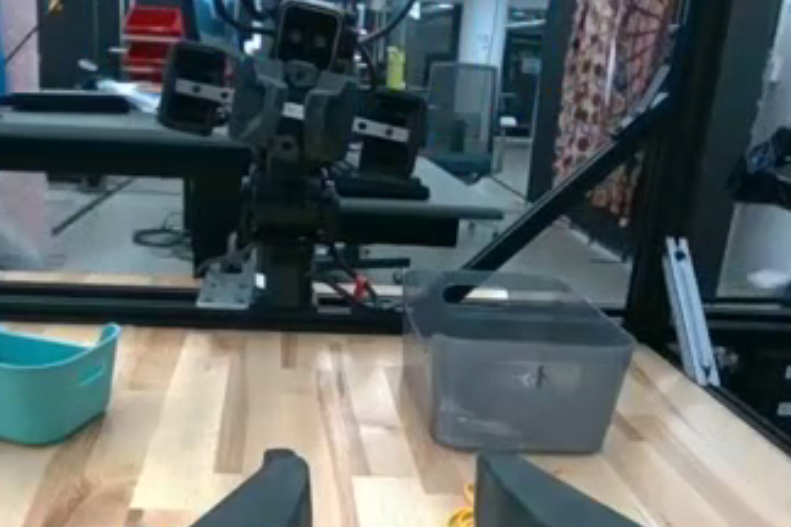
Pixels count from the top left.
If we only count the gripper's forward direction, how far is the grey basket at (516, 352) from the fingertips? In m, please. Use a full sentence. In the gripper's forward direction, the gap from the tips to the grey basket at (516, 352) measures 0.383 m.
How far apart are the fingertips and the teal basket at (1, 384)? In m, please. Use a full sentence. The teal basket at (1, 384) is located 0.435 m from the end effector's fingertips.
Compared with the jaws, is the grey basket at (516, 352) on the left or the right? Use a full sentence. Aligning the TCP with the grey basket at (516, 352) requires a shift to the right.
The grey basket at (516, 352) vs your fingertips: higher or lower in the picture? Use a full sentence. The grey basket at (516, 352) is higher in the picture.
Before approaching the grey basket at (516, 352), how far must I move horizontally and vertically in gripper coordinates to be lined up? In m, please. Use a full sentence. The sideways and vertical offset from the gripper's axis to the grey basket at (516, 352) is 0.113 m right and 0.124 m down.
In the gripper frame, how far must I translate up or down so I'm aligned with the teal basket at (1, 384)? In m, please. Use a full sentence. For the arm to point straight at the teal basket at (1, 384), its up/down shift in the gripper frame is 0.135 m down.
